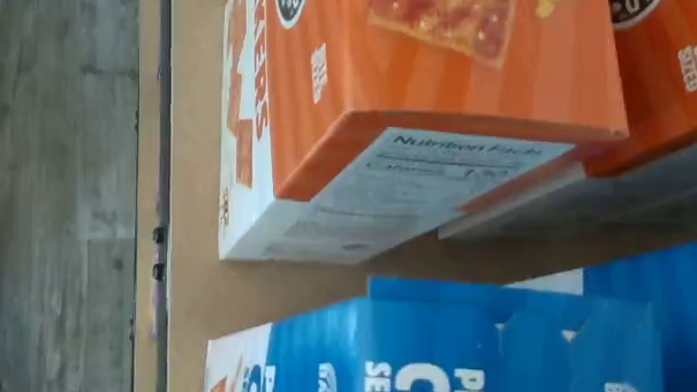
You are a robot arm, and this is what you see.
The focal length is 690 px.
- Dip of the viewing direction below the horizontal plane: 69°
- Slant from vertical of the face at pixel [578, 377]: 85°
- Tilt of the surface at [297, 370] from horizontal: 85°
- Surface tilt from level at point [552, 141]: 86°
